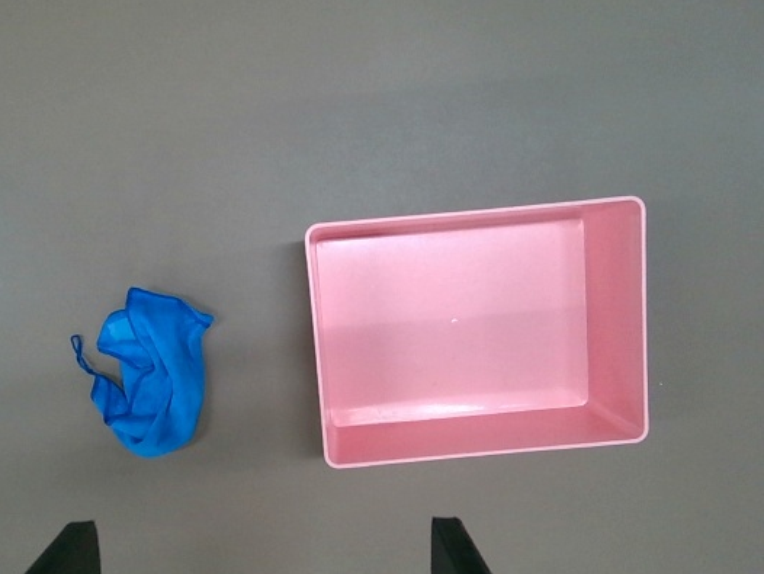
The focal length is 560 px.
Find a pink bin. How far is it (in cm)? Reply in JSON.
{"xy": [481, 333], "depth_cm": 63.3}
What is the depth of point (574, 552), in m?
0.670
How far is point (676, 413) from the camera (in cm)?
64.5
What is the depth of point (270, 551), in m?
0.677
